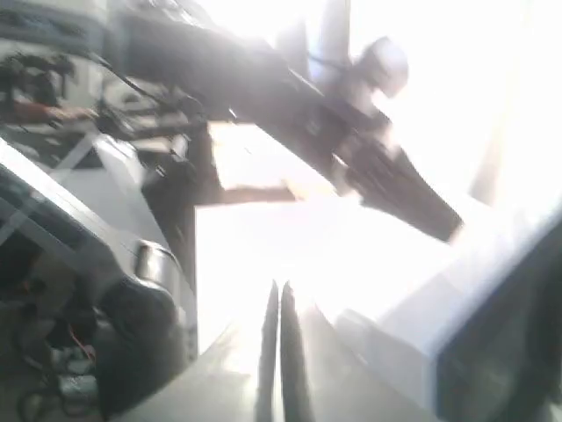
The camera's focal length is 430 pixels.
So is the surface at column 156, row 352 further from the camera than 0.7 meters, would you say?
no
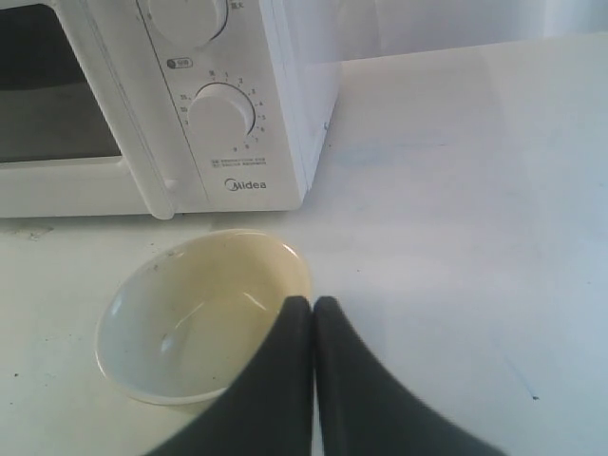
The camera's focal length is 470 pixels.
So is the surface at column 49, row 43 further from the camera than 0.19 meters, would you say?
yes
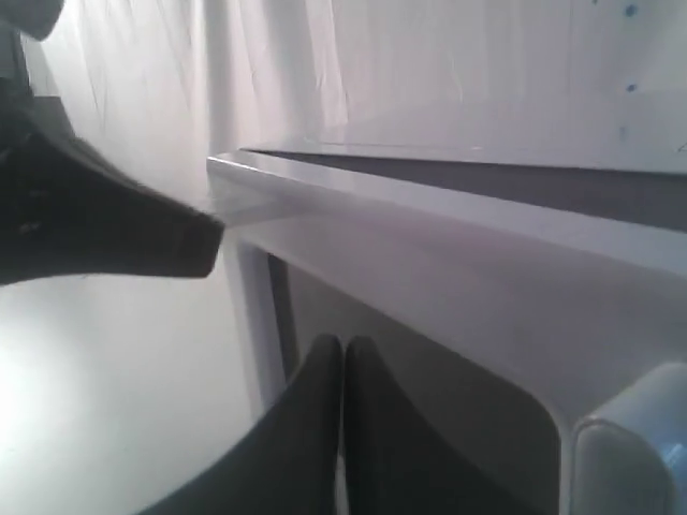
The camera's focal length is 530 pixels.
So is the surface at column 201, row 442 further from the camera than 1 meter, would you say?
no
